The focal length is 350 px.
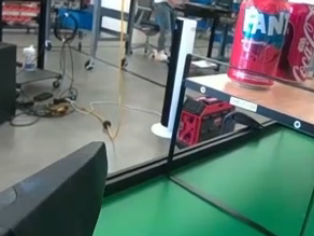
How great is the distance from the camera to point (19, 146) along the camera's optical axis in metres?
2.196

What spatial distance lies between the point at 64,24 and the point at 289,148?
341.3cm

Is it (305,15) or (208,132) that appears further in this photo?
(208,132)

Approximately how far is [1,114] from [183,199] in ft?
7.259

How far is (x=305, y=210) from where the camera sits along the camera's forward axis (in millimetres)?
464

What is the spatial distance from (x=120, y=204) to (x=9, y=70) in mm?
2214

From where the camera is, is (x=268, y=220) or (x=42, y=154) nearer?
(x=268, y=220)

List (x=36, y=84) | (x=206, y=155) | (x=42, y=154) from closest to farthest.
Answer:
(x=206, y=155)
(x=42, y=154)
(x=36, y=84)

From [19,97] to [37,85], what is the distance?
0.361m

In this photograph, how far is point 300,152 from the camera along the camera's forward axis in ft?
2.111

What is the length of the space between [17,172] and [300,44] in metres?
1.758

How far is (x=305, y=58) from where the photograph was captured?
0.512 meters

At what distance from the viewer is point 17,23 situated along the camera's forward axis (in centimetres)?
368.3

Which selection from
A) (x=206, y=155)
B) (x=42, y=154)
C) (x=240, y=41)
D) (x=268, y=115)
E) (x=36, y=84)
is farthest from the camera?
(x=36, y=84)

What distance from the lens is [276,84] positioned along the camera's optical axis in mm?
494

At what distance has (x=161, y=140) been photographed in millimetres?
2464

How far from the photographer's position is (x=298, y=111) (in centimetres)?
38.2

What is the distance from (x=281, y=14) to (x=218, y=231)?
27.2 centimetres

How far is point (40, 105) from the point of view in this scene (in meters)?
2.787

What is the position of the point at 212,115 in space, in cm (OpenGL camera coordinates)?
(35.2, 1.5, -218.4)

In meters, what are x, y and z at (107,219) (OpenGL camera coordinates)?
(-0.055, -0.112, -0.399)

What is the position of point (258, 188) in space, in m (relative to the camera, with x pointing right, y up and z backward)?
(0.149, -0.102, -0.506)

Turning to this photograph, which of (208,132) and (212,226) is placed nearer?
(212,226)
